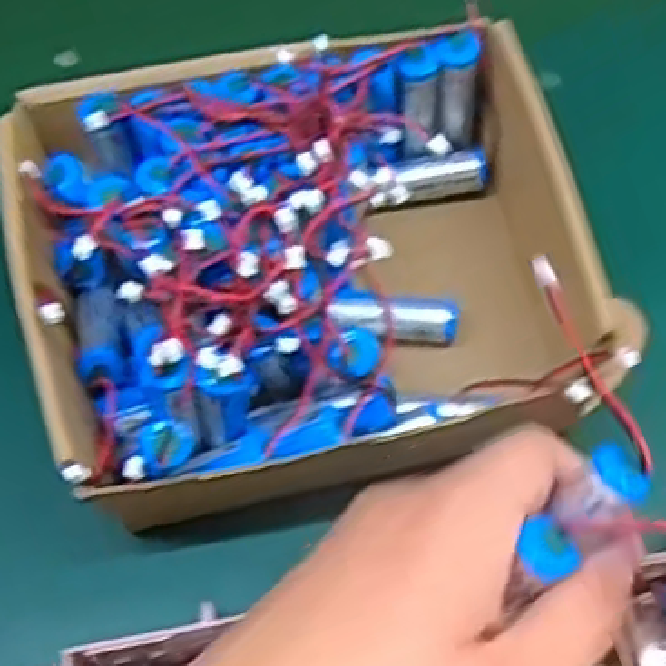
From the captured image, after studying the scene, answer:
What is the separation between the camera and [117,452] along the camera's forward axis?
16.39 inches

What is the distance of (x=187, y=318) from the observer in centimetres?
39.4

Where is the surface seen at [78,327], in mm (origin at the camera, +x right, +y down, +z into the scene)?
(-105, 0, 446)

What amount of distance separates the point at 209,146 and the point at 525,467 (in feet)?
0.717

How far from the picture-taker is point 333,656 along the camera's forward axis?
24.7cm

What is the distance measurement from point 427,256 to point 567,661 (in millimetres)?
281

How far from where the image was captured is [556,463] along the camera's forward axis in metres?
0.297

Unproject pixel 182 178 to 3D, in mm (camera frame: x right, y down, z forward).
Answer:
(-59, -60, 437)

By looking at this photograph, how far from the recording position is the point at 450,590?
257 mm

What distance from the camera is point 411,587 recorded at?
256mm

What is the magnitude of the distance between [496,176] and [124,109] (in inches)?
6.66

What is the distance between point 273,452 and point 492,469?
0.142 m

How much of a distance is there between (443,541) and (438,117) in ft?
0.908

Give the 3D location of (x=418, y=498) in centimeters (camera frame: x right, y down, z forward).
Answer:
(2.3, 4.4, 27.1)

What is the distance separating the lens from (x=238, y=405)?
433 millimetres

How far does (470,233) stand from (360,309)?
83 millimetres

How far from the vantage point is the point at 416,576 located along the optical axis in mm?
258

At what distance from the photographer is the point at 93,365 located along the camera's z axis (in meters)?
0.434
